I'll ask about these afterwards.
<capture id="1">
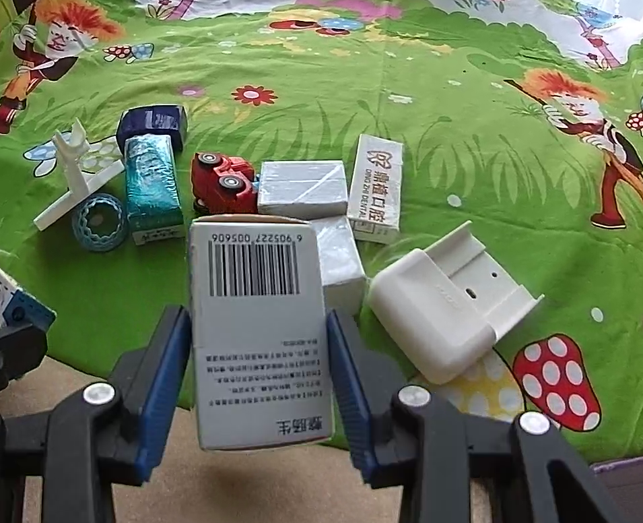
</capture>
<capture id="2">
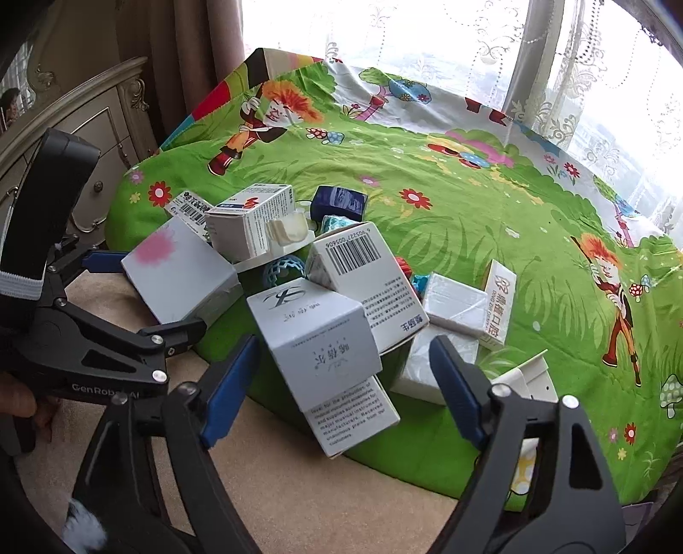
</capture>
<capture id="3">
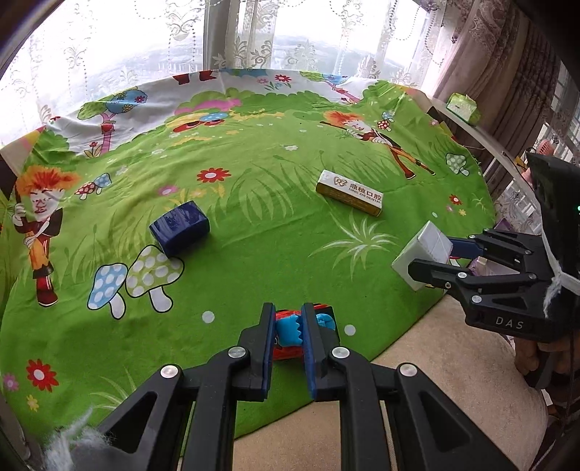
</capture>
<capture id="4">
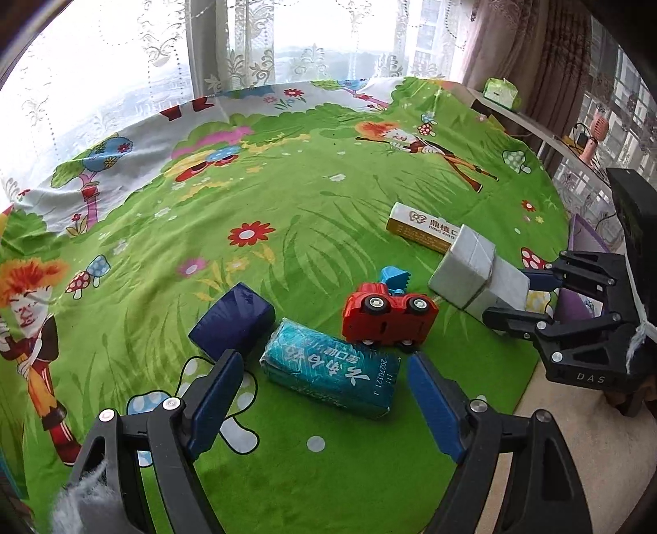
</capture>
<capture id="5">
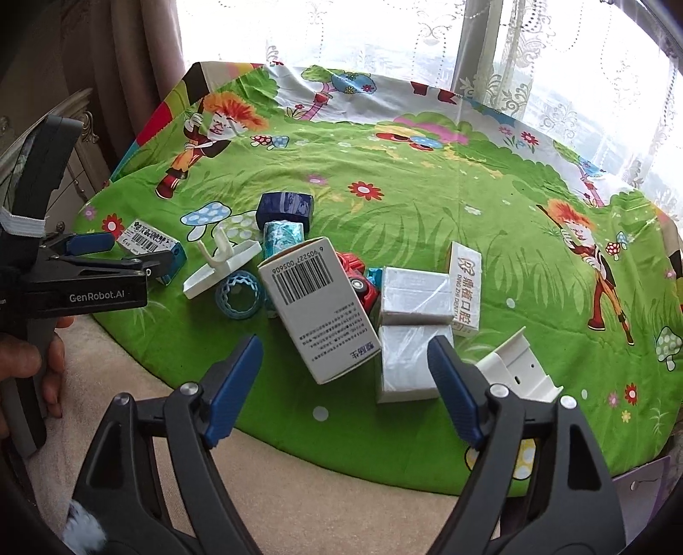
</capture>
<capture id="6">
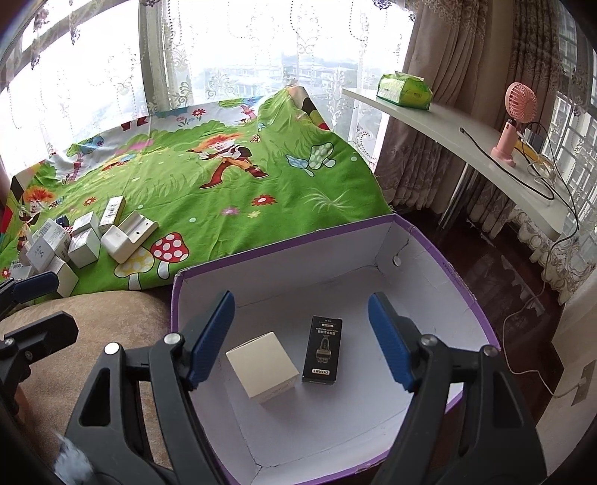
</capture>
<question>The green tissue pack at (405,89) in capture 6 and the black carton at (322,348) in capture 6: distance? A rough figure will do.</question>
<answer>23 in</answer>
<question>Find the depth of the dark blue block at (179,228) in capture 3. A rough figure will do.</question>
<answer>7 in</answer>
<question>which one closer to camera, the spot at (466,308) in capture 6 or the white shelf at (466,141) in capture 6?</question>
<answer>the spot at (466,308) in capture 6</answer>
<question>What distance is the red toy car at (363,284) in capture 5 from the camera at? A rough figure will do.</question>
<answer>6 in</answer>
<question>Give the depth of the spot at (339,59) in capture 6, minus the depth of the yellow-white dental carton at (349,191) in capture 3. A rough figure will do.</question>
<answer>15 in</answer>
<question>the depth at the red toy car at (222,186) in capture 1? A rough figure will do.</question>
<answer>8 in</answer>
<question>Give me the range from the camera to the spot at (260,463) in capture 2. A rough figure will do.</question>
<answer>5 in</answer>
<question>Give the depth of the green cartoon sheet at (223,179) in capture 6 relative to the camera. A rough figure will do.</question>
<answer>15 in</answer>
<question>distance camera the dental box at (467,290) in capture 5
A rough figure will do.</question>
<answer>7 in</answer>
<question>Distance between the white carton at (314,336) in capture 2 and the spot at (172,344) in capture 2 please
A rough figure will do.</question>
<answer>3 in</answer>
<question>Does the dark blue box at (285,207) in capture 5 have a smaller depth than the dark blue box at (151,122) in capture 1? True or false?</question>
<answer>true</answer>
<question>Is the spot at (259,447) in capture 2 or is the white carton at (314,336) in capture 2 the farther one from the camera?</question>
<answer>the spot at (259,447) in capture 2</answer>
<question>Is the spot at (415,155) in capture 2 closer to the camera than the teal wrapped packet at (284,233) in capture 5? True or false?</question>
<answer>false</answer>
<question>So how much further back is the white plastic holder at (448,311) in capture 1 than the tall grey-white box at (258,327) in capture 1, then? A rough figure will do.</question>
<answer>3 in</answer>
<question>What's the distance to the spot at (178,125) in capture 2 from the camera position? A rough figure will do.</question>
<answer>20 in</answer>
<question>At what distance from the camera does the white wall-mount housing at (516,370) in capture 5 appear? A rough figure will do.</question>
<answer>6 in</answer>
